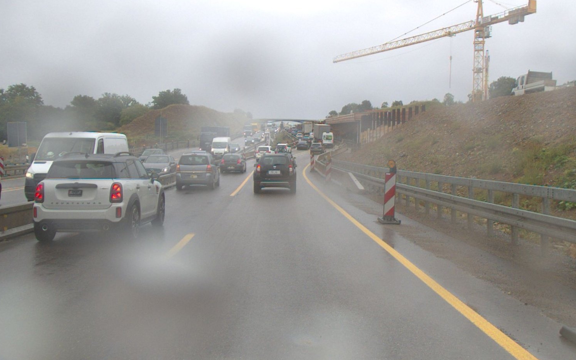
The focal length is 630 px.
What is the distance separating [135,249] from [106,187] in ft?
3.67

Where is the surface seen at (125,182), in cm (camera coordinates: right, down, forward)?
(-279, 4, 1073)

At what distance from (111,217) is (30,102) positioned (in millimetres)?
2313

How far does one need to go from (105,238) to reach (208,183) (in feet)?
56.4

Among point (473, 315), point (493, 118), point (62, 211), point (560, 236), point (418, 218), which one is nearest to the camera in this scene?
point (560, 236)

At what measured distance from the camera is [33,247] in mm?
10560

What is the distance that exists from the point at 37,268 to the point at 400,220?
8561 mm

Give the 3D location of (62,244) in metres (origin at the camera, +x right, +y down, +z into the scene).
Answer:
(-3.74, 1.02, 10.40)

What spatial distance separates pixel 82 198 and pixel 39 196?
0.71 meters

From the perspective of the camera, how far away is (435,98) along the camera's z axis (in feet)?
50.0

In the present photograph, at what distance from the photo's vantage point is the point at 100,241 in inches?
412

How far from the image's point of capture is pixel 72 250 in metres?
10.5

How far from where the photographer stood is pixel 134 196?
11.2 metres

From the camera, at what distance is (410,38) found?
15.1 metres

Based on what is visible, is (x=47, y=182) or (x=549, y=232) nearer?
(x=549, y=232)

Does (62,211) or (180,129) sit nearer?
(62,211)

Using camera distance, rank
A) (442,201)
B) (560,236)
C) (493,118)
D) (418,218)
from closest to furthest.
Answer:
(560,236), (442,201), (418,218), (493,118)

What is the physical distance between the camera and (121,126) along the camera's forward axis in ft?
34.9

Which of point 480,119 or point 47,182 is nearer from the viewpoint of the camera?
point 47,182

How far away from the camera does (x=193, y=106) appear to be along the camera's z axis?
27.3 m

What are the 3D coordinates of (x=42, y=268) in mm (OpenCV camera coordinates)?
(-4082, 1403, 10403)

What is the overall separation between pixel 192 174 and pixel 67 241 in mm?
17175

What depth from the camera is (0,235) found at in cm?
1042
